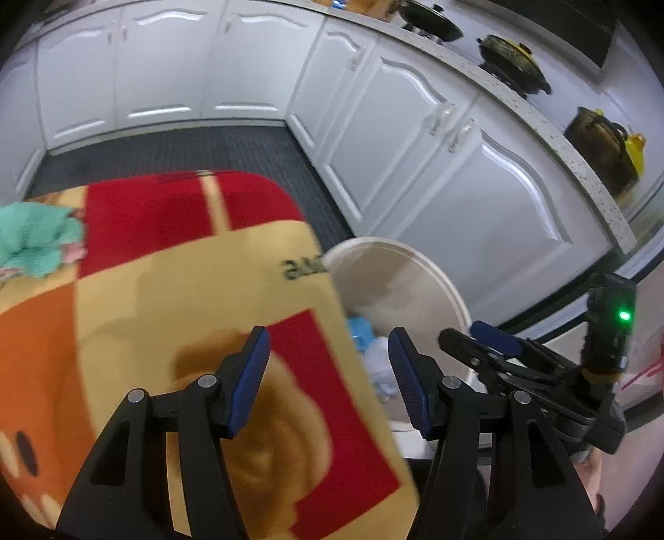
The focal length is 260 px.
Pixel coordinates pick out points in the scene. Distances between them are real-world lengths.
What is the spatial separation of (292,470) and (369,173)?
82.5 centimetres

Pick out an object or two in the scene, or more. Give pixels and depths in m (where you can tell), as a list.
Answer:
- green cloth (33, 236)
- bin (419, 266): 0.387 m

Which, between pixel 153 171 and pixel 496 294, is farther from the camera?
pixel 153 171

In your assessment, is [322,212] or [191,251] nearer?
[191,251]

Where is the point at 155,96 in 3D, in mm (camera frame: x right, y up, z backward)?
(-792, 801, -757)

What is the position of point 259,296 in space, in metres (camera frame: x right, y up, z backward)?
(-0.050, -0.018, -0.179)

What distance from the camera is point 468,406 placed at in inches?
2.46

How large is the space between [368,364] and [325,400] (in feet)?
0.99

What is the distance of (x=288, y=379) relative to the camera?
0.16 meters

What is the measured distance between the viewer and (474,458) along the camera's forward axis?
4.4cm

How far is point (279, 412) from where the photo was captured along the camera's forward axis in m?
0.14

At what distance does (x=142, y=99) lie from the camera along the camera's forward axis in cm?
72.6

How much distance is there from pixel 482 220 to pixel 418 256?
0.873 ft

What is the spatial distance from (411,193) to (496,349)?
22.14 inches

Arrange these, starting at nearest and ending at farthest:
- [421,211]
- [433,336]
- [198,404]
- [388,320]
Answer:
[198,404] → [433,336] → [388,320] → [421,211]

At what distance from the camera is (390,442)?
0.16 metres

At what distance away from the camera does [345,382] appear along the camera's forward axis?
17.0 centimetres

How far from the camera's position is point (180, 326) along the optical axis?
146 millimetres
